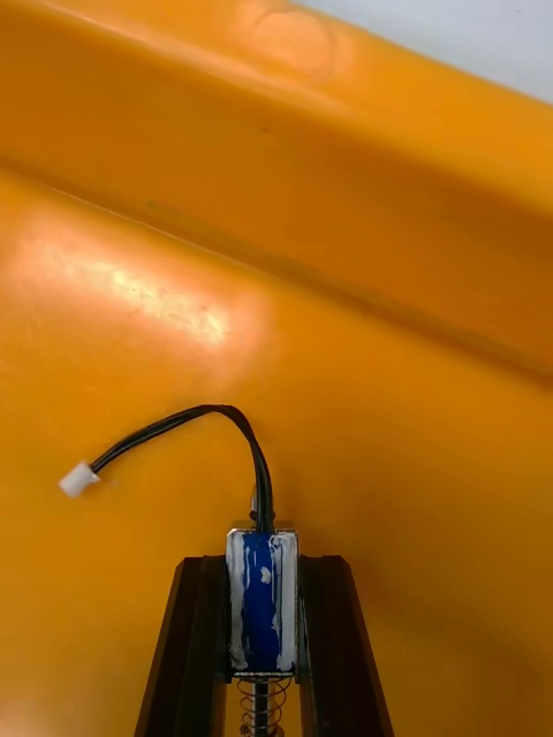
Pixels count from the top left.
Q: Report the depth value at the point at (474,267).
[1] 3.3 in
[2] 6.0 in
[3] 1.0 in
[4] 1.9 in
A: 1
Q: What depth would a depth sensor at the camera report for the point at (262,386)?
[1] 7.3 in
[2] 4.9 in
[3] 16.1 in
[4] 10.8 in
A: 2
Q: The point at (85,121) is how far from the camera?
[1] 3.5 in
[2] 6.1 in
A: 1
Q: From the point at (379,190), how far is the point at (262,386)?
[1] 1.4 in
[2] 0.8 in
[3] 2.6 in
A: 3
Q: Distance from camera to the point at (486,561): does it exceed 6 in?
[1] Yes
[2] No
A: 2
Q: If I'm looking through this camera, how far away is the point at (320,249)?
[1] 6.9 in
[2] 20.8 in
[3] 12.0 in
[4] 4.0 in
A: 4
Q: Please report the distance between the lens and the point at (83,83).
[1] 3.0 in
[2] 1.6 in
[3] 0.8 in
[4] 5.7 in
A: 1
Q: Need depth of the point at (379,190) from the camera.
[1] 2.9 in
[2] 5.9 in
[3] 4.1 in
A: 1
